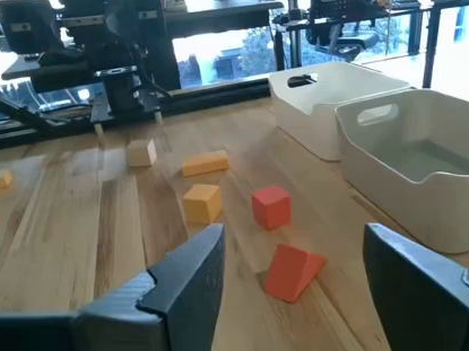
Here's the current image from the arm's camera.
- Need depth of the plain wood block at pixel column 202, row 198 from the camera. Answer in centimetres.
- It's 37.2 centimetres away.
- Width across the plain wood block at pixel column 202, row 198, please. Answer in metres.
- Looks like 0.038 metres.
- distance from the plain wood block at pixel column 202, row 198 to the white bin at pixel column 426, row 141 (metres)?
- I'd say 0.293 metres.
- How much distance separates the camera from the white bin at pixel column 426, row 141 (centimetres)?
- Somewhere near 46.7 centimetres.
